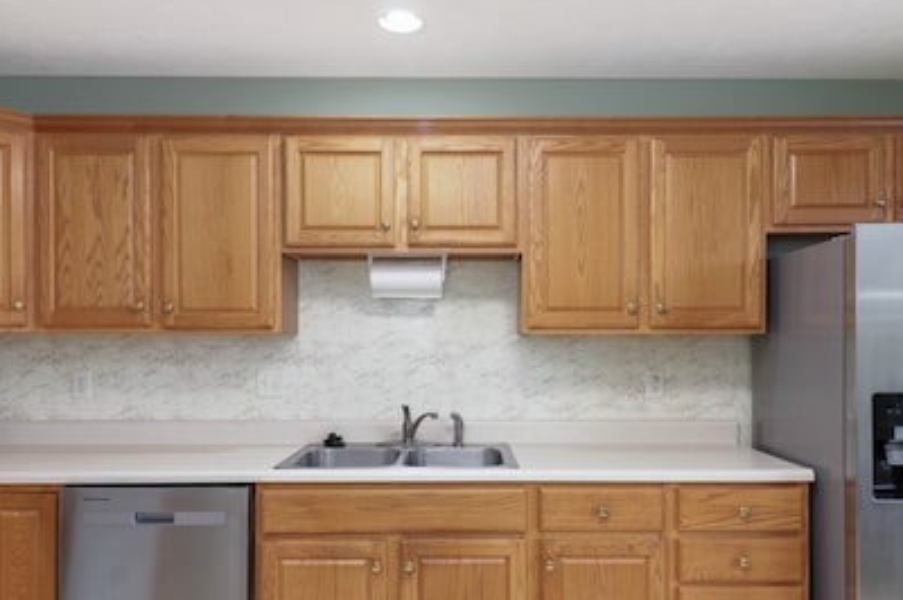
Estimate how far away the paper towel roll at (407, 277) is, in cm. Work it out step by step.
Edge pixels: (368, 277), (446, 277)
Real span ≈ 30.3 cm
Span in the image = 446 − 368 = 78 px
Focal length ≈ 840 px
Distance = focal length × real span ÷ span in the image = 840 × 30.3 ÷ 78 = 326.3 cm
